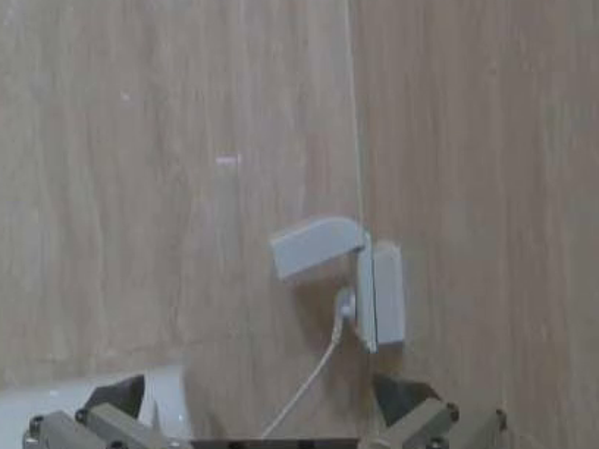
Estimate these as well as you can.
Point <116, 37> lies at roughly 70.6 cm from the camera.
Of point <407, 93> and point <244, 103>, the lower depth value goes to point <407, 93>.
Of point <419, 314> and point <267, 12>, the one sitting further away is point <267, 12>.
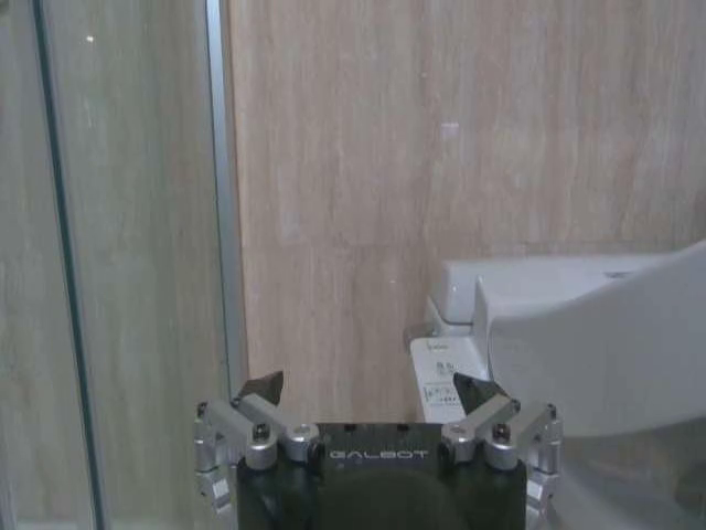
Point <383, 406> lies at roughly 75.4 cm from the camera.
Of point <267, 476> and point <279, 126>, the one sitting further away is point <279, 126>.
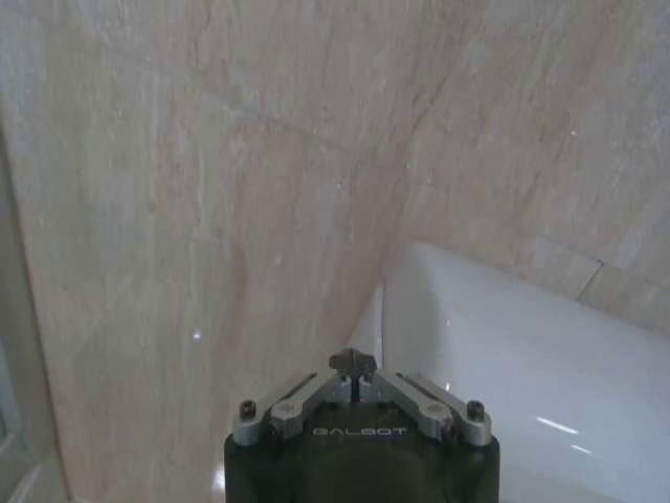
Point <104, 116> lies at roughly 29.8 cm from the camera.
